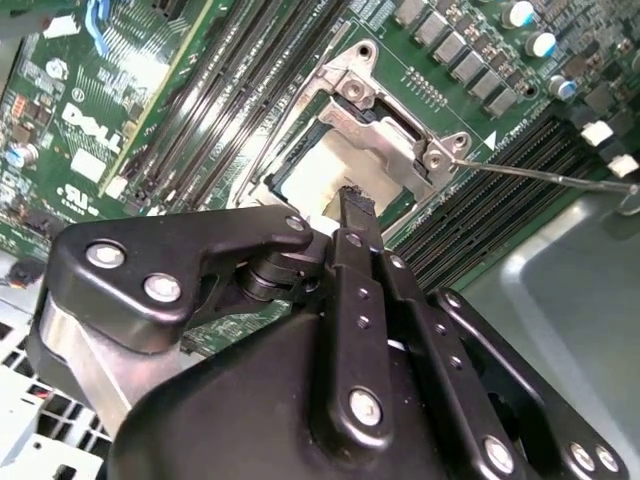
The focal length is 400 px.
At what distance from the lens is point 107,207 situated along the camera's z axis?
0.192 m

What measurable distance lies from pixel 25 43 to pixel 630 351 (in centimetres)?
25.2

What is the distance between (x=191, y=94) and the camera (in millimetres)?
160

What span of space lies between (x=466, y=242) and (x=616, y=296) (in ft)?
0.210

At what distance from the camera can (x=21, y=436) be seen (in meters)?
0.173

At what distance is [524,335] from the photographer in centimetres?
17.0

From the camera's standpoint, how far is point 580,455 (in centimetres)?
8.2

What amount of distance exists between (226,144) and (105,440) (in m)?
0.192

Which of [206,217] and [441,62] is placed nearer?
[206,217]

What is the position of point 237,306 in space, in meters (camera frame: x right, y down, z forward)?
(-0.022, 0.019, 0.109)

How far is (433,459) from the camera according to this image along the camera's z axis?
69 mm

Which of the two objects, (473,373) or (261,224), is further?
(261,224)

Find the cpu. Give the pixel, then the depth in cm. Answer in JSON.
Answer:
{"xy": [340, 165], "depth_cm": 17.0}

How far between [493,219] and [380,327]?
12.5 centimetres

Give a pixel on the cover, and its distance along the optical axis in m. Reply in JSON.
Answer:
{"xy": [390, 135], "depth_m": 0.156}

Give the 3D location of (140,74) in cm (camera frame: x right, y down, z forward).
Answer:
(-7.2, -6.6, 15.9)

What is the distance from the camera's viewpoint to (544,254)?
0.188 metres

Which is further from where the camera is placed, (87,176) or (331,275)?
(87,176)

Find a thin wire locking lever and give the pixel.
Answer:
(545, 173)

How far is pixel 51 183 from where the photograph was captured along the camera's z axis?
0.185 metres
